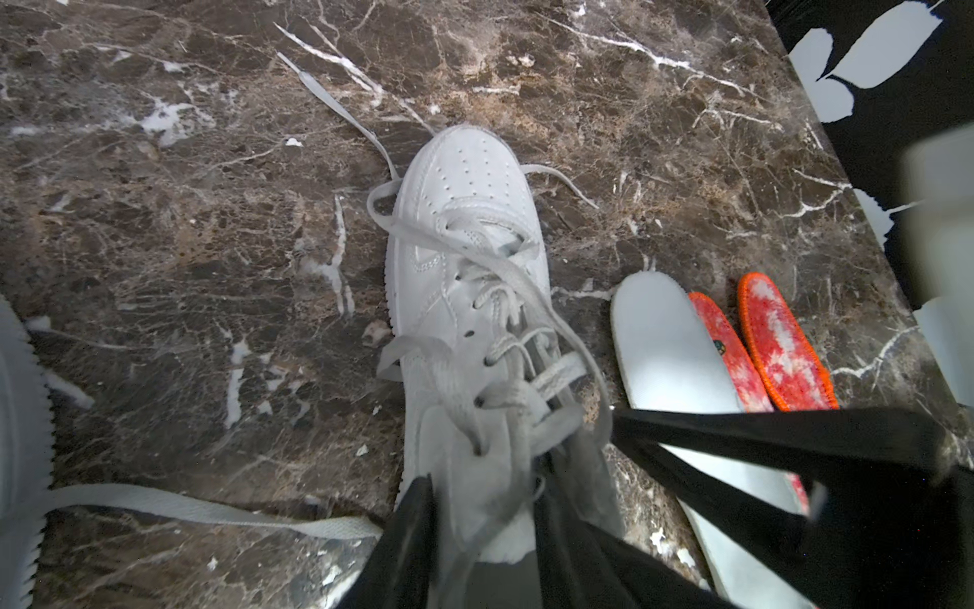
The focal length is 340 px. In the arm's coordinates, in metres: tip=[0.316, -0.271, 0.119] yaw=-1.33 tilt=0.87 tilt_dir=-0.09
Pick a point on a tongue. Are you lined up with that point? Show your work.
Tongue: pixel (495, 475)
Spot straight below the gripper: (478, 488)
Offset right in the image ≈ -0.002 m
Offset up in the image ≈ 0.006 m
Image right, in the arm's axes = (cos(yaw), sin(yaw)) = (cos(-1.33), sin(-1.33)) = (0.238, -0.971)
Image up, in the arm's axes = (-sin(yaw), cos(yaw)) = (0.971, 0.238)
Move = offset right * image right + offset up * image up = -0.002 * (0.238, -0.971) + 0.006 * (0.971, 0.238) = (0.005, 0.003) m
Goal = tip + move = (0.316, -0.271) + (0.005, 0.003) = (0.321, -0.268) m
Length of the move = sqrt(0.005^2 + 0.003^2) = 0.006 m
Lined up (within 0.02 m)? 0.006 < 0.02, so yes
